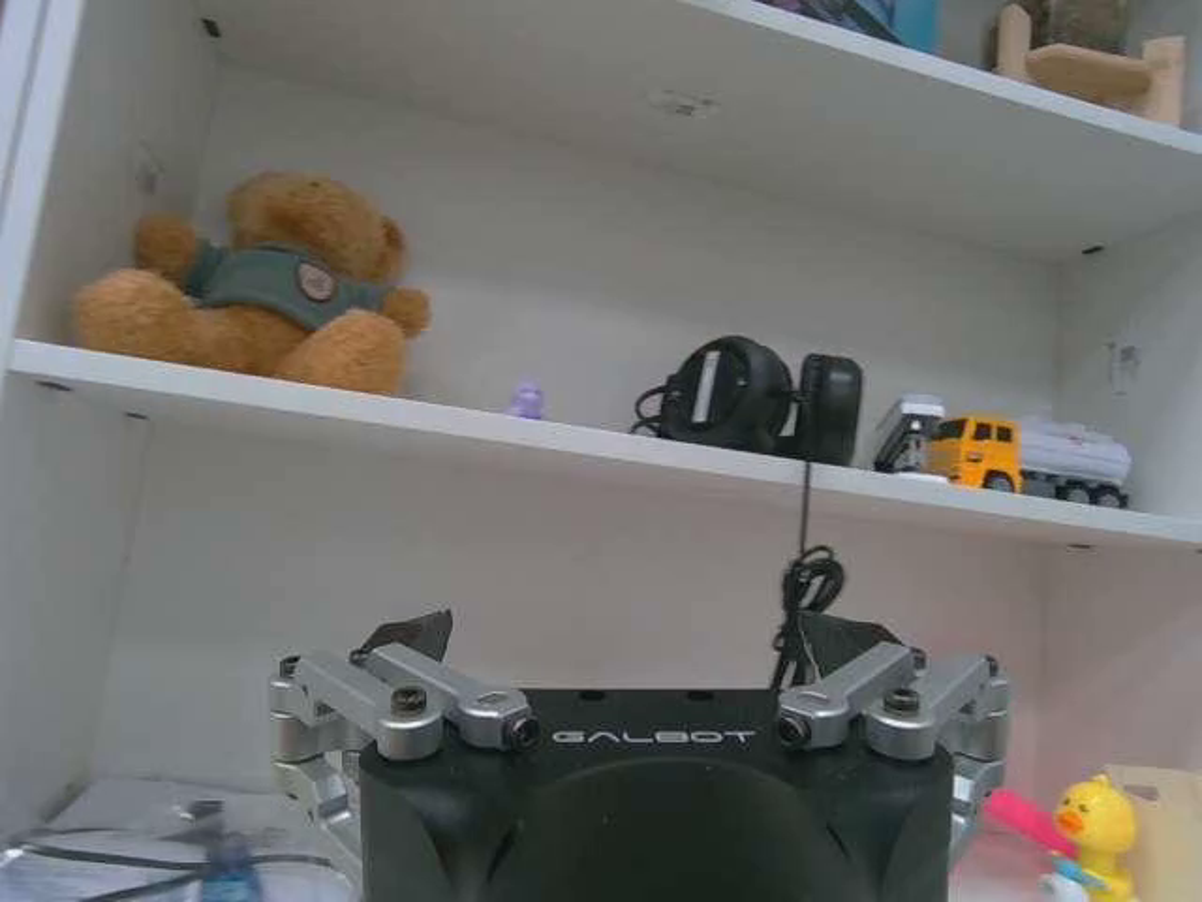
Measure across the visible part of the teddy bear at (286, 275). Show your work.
True size ≈ 22.1 cm
Endpoints: (136, 252), (427, 297)
Apparent size = √((427 - 136)² + (297 - 252)²) = 294 px
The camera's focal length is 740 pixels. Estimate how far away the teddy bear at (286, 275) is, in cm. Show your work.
Distance from the camera = focal length · true size / apparent size = 740 · 22.1 / 294 = 55.6 cm
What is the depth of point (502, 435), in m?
0.48
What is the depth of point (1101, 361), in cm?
81.2
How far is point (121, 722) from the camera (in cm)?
62.3
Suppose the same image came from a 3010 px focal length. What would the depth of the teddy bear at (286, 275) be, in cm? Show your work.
Distance from the camera = focal length · true size / apparent size = 3010 · 22.1 / 294 = 226.3 cm
